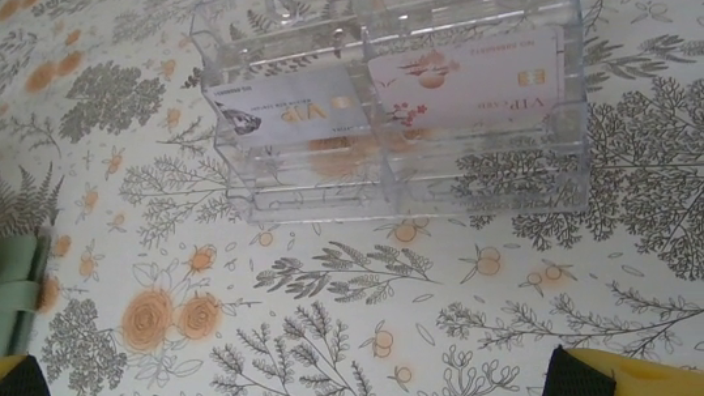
Query: Which way in the onboard image, up or down, gets the tool pointing at the pale pink credit card?
Result: Up
Query: Before grasping the pale pink credit card, should you move the gripper right? Yes or no?
Result: Yes
Query: tool tip to the card holder at x=301, y=103, distance please
No need to be exact.
Result: 21 cm
Query: How much further along its pointing direction must the tool tip go to reach the level of the pale pink credit card? No need to be exact.
Result: 18 cm
